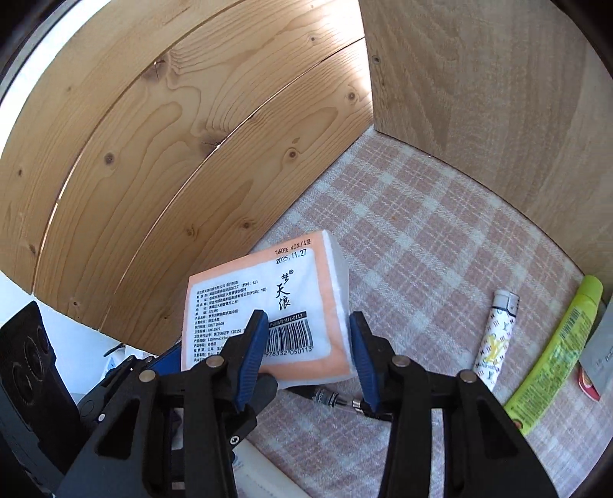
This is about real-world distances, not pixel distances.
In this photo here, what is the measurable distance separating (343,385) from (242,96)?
8.91 inches

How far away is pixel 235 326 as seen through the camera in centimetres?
12.6

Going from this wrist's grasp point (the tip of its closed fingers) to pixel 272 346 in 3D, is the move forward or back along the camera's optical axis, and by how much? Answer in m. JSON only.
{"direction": "back", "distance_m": 0.019}

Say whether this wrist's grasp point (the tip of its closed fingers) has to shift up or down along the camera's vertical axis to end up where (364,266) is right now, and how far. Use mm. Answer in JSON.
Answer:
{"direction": "up", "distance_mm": 28}

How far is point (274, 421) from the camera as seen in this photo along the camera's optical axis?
0.155m

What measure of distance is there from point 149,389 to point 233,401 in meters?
0.029

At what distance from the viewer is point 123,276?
16.3 centimetres

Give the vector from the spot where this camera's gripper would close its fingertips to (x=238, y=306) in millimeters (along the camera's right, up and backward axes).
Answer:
(-41, 7, -1)

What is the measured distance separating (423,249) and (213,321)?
0.154 m

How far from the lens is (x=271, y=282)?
0.128 meters

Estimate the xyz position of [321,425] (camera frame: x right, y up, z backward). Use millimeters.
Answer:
(11, -126, -142)

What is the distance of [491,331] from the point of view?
11.5 cm

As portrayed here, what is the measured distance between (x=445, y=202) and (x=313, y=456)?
0.228 m

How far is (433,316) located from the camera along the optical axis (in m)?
0.143

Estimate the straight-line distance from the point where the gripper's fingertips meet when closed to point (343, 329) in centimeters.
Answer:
3.1

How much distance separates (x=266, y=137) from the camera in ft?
0.578

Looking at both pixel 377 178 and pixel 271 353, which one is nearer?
pixel 271 353

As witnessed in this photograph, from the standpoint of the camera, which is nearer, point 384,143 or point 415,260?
point 415,260

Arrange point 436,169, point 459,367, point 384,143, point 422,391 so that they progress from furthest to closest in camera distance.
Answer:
1. point 384,143
2. point 436,169
3. point 459,367
4. point 422,391

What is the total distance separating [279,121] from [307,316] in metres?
0.156

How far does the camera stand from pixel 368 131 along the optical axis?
218 millimetres

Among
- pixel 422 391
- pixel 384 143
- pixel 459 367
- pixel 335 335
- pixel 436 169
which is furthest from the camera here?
pixel 384 143

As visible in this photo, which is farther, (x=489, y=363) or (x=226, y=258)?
(x=226, y=258)

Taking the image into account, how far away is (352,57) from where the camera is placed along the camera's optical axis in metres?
0.164

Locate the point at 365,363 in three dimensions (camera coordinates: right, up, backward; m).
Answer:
(0.022, -0.041, -0.081)

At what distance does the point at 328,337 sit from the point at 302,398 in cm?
8.9

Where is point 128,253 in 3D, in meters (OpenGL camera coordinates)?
(-0.149, 0.002, -0.158)
